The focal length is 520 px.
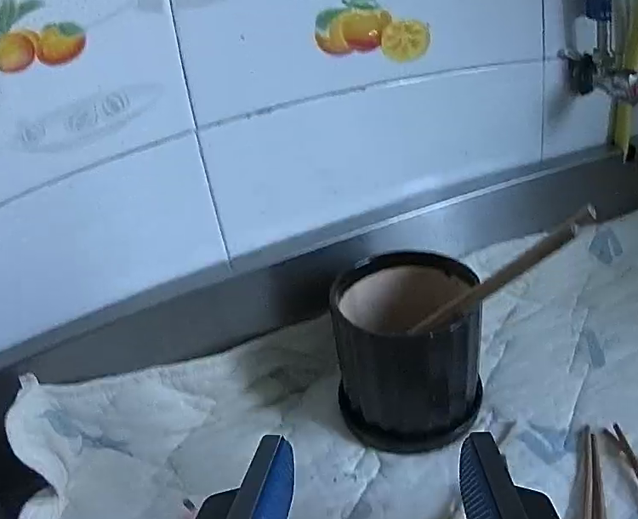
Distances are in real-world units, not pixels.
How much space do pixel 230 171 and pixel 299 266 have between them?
0.092m

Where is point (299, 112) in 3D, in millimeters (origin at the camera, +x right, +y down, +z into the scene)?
(-17, -112, 390)

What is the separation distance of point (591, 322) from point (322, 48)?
34.0 centimetres

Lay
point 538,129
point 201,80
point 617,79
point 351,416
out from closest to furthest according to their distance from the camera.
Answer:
point 201,80 < point 351,416 < point 617,79 < point 538,129

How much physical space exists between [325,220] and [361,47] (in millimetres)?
146

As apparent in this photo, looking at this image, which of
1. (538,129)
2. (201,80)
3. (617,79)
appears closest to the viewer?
(201,80)

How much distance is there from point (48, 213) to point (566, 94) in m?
0.489

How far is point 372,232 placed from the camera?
43.2cm

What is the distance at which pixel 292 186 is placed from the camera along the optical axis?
41.5cm

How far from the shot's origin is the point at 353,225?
43.3cm

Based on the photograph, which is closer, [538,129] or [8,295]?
[8,295]

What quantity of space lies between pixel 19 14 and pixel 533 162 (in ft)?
1.573

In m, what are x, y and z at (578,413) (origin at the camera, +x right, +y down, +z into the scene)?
(0.200, 0.118, 0.359)

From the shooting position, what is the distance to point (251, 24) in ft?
1.132

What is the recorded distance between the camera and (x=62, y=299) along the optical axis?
1.221ft

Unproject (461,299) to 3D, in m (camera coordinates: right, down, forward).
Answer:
(0.091, 0.025, 0.325)

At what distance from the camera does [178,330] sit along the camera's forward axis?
394mm

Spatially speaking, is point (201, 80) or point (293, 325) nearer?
point (201, 80)

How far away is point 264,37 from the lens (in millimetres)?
353

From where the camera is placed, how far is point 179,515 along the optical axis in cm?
33.8

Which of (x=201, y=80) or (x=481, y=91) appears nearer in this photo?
(x=201, y=80)

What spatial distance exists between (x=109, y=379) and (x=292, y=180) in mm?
212

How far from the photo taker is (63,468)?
0.355 meters
